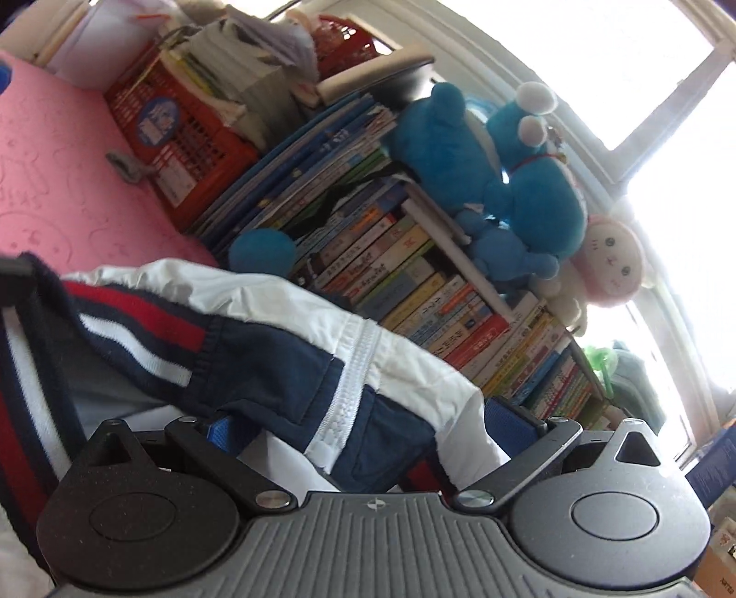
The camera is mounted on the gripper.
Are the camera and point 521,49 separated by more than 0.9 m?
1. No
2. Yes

1. No

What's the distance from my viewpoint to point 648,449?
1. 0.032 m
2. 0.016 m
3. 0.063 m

3. 0.063 m

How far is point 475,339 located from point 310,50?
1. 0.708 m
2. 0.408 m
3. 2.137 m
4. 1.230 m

2. 0.408 m

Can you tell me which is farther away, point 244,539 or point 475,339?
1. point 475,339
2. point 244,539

1. point 475,339

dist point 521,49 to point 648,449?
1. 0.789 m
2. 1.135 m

1. 0.789 m

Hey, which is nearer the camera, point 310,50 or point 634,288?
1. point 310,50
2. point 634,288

1. point 310,50

